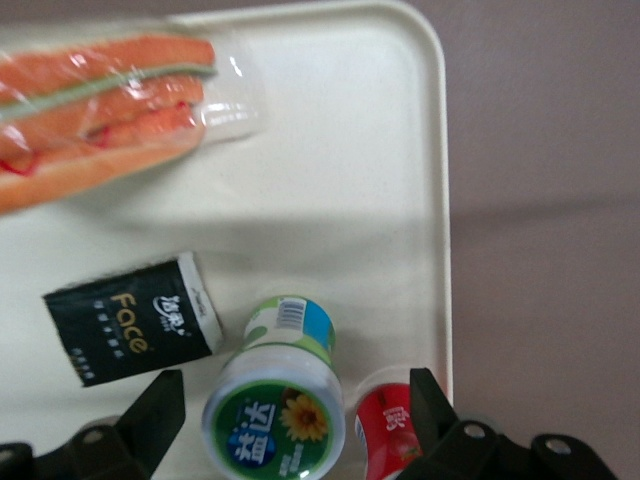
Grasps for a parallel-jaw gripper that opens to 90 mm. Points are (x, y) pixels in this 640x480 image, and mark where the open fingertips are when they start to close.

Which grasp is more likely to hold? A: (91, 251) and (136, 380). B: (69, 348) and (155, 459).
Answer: A

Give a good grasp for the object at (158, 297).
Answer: [[130, 243], [156, 373]]

